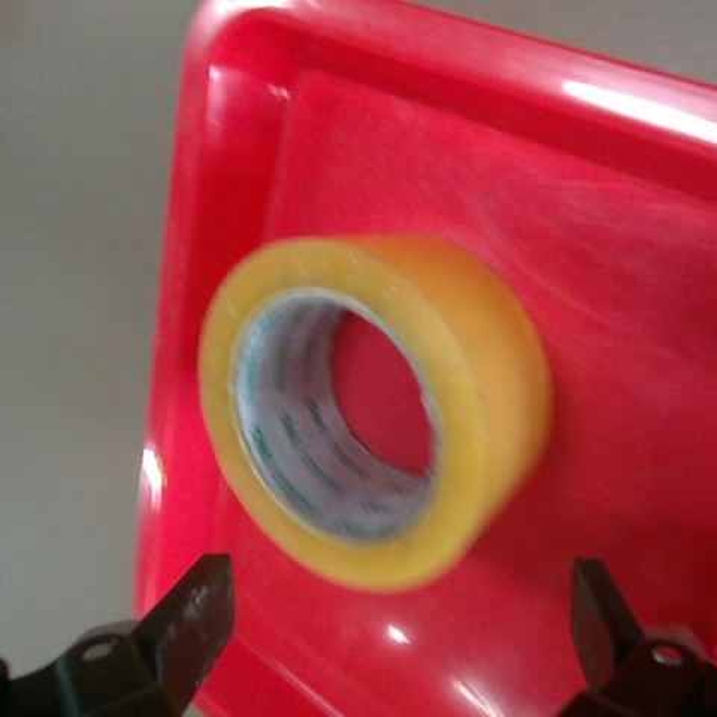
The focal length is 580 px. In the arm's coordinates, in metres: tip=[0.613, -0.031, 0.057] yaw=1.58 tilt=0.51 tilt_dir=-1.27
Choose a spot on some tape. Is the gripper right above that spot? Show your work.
Tape: pixel (368, 523)
Going straight down, the gripper lands at: (421, 557)
Error right in the picture ~ -0.027 m
Error up in the picture ~ -0.002 m
Picture right, in the arm's axes = (cos(yaw), sin(yaw)) = (cos(1.58), sin(1.58)) = (-0.009, 1.000)
Picture up, in the arm's axes = (-sin(yaw), cos(yaw)) = (-1.000, -0.009)
Move = error right * picture right + error up * picture up = -0.027 * (-0.009, 1.000) + (-0.002) * (-1.000, -0.009) = (0.002, -0.027) m
New position = tip + move = (0.613, -0.031) + (0.002, -0.027) = (0.615, -0.058) m
Distance to move = sqrt(0.002**2 + (-0.027)**2) = 0.027 m
Lined up (within 0.02 m)? 0.027 >= 0.02, so no
